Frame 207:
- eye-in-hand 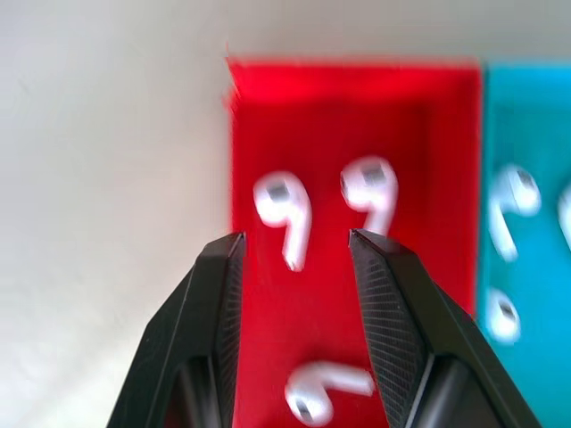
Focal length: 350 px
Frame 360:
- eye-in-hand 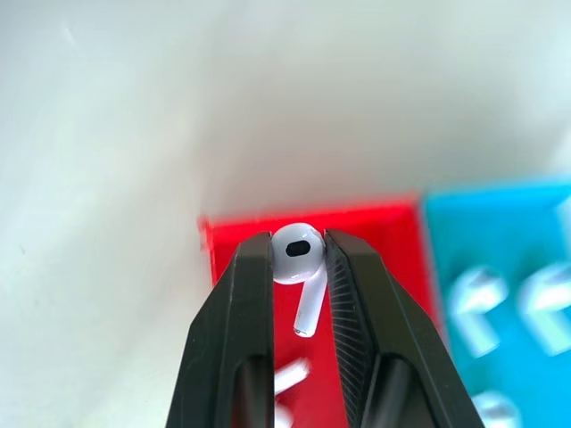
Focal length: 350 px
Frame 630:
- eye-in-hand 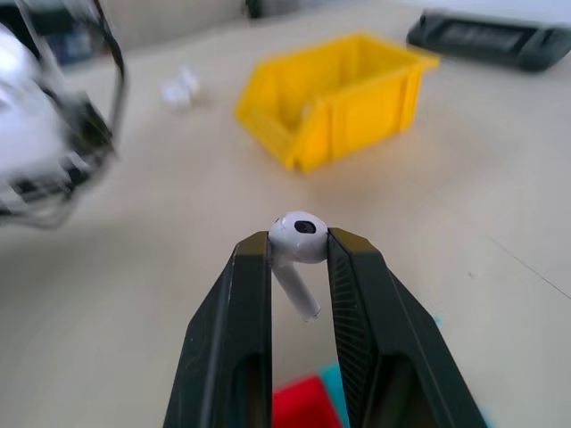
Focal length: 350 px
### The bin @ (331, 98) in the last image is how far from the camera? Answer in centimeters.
30.9 centimeters.

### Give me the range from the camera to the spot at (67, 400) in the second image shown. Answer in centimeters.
14.8 centimeters.

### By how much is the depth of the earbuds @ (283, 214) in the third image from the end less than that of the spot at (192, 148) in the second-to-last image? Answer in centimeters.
3.4 centimeters.

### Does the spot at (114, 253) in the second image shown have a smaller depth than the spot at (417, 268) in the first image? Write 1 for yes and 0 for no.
0

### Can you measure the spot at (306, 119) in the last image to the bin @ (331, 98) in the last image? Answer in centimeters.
2.8 centimeters.

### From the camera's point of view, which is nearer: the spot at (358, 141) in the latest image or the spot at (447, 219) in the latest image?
The spot at (447, 219) in the latest image.

